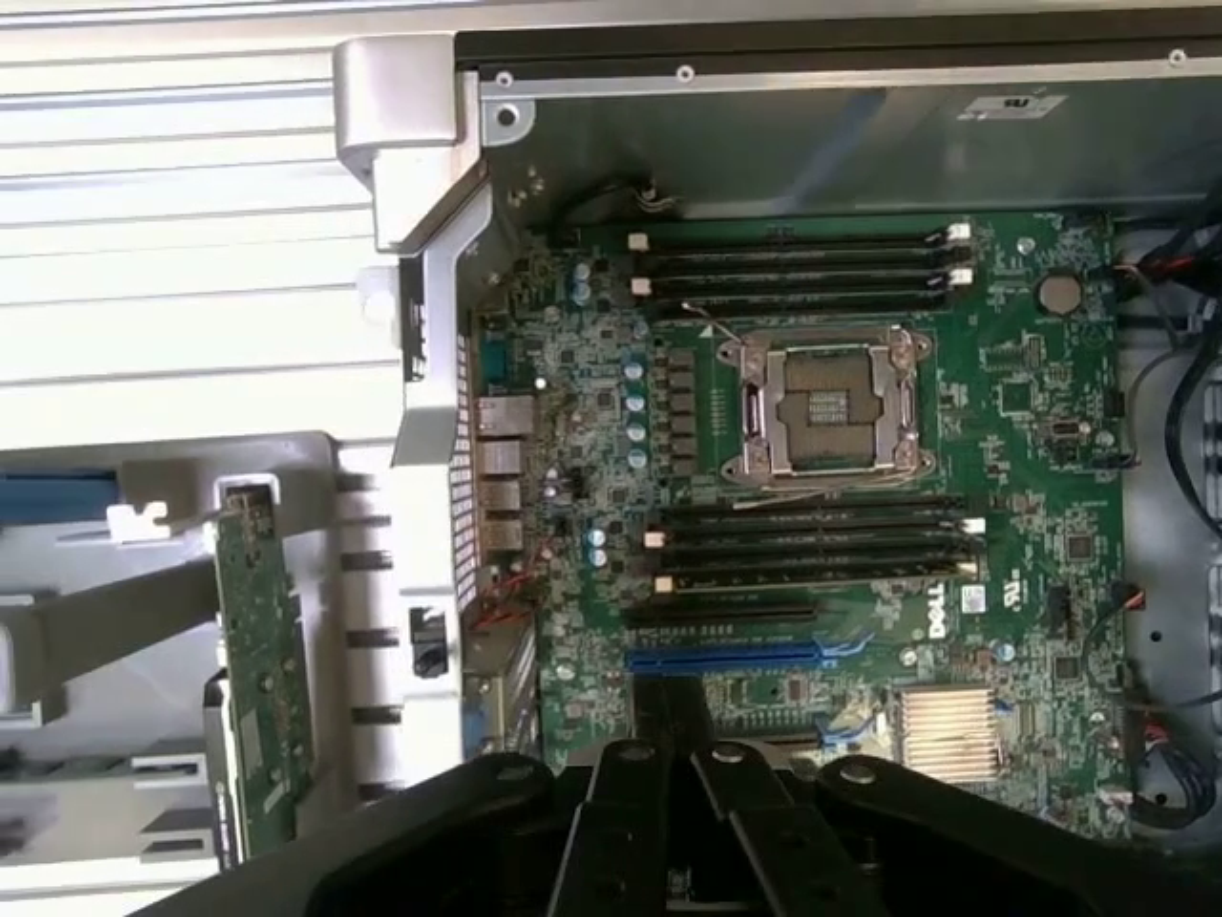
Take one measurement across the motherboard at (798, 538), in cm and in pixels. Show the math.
True size ≈ 25.5 cm
Endpoints: (796, 220), (801, 759)
Size in pixels = √((801 - 796)² + (759 - 220)²) = 539 px
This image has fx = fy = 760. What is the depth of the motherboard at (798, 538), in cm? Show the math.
Distance from the camera = focal length × true size / size in pixels = 760 × 25.5 / 539 = 36.0 cm
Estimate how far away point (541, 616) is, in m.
0.359
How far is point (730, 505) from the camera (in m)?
0.353
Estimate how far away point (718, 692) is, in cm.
35.9
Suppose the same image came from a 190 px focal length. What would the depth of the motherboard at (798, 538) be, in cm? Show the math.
Distance from the camera = focal length × true size / size in pixels = 190 × 25.5 / 539 = 9.0 cm
